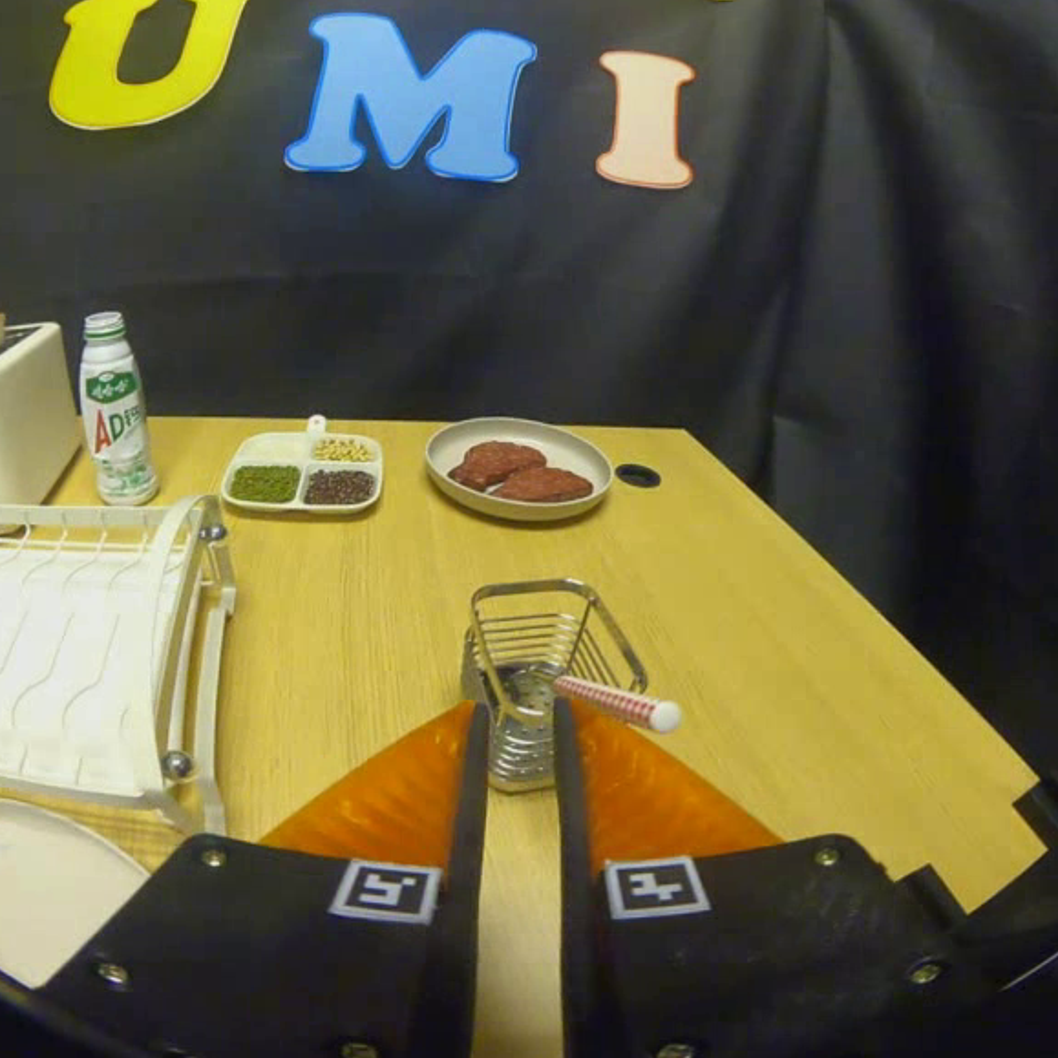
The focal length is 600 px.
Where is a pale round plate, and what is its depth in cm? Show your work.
Position in the image: (565, 448)
Opposite edges: (428, 468), (611, 468)
Apparent span = 611 - 428 = 183 px
Physical span ≈ 20.4 cm
Depth = focal length × physical span / apparent span = 600 × 20.4 / 183 = 66.9 cm
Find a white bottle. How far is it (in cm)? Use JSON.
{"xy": [112, 375], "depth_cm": 41.5}
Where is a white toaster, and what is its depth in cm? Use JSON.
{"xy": [22, 426], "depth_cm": 39.1}
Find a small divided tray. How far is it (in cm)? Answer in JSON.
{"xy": [306, 454], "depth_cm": 61.5}
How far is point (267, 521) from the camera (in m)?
0.517
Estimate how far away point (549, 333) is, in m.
0.931
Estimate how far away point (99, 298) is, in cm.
65.9
